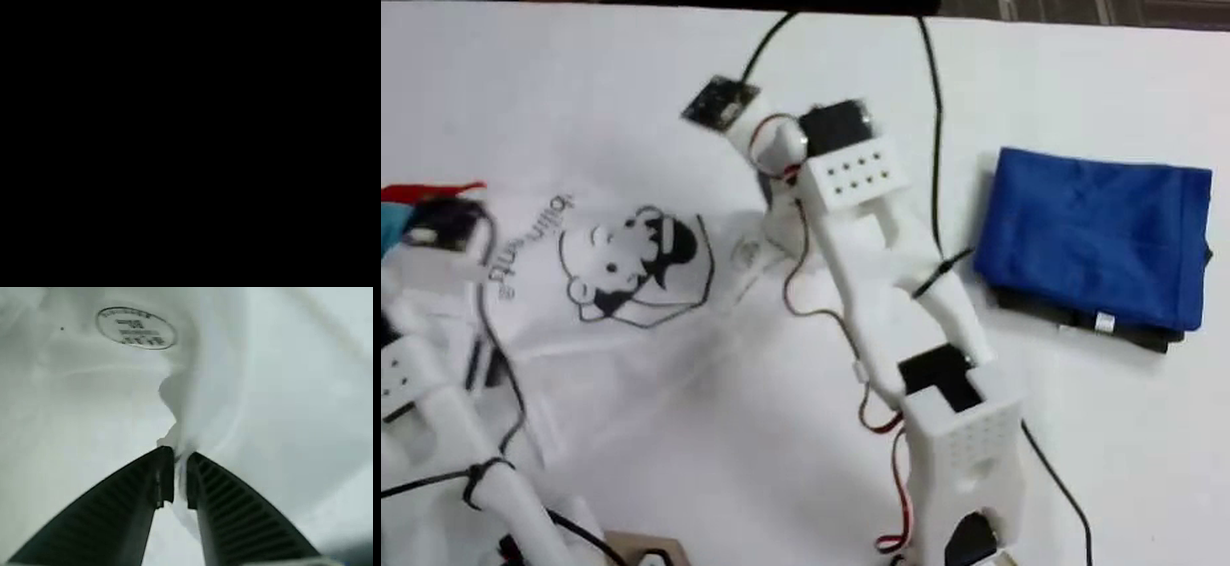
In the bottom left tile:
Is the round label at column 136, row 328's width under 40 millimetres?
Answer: Yes.
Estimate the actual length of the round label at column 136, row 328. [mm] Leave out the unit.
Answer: 36
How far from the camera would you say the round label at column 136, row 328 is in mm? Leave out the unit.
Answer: 174
